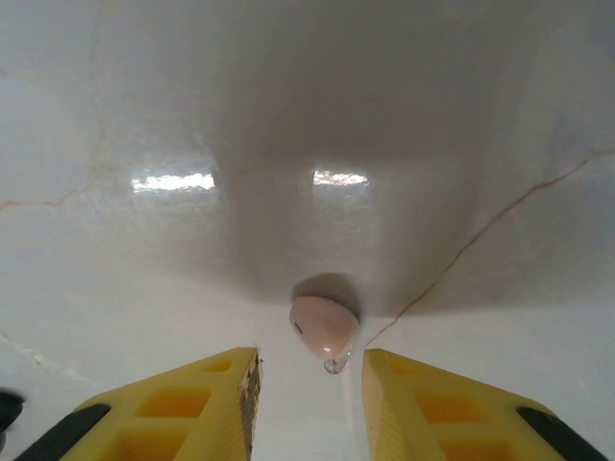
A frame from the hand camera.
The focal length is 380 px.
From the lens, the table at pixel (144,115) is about 69 mm away.
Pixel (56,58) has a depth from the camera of 63 mm.
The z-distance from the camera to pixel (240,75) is 62 mm.
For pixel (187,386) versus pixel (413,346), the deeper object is pixel (413,346).
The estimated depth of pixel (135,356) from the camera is 130 mm.
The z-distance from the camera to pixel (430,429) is 57 mm.
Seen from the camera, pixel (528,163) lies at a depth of 67 mm.
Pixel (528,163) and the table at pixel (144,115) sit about 70 mm from each other.
